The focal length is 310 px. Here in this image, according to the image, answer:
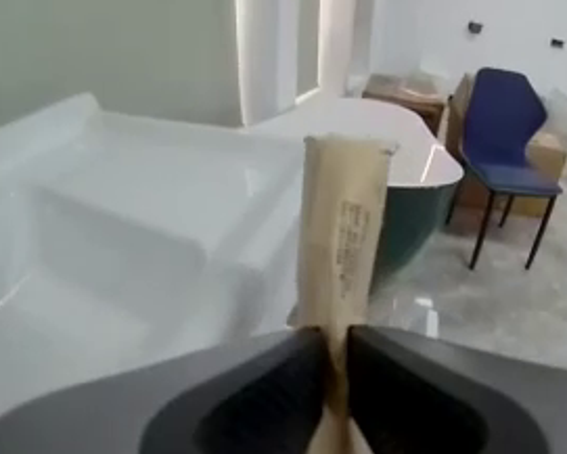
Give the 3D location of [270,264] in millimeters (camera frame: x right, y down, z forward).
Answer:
(-10, 29, 248)

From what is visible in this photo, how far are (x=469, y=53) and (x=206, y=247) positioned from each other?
4.205 m

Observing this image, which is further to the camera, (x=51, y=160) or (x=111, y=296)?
(x=51, y=160)

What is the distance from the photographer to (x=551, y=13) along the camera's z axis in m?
2.374

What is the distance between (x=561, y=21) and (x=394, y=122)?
11.250 ft

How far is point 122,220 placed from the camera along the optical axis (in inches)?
13.14

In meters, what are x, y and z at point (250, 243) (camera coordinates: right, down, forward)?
(-0.028, 0.014, 0.271)

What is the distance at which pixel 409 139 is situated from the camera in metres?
1.218

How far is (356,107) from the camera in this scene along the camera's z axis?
1540mm

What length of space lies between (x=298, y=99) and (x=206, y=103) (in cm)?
92.0

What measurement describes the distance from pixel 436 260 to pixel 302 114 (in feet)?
2.964

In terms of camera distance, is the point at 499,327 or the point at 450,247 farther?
the point at 450,247

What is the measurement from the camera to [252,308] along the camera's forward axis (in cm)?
22.9

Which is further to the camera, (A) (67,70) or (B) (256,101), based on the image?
(B) (256,101)

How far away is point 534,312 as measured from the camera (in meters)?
1.048

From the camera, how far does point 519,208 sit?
59.91 inches

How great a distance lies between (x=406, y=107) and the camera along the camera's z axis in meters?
1.580
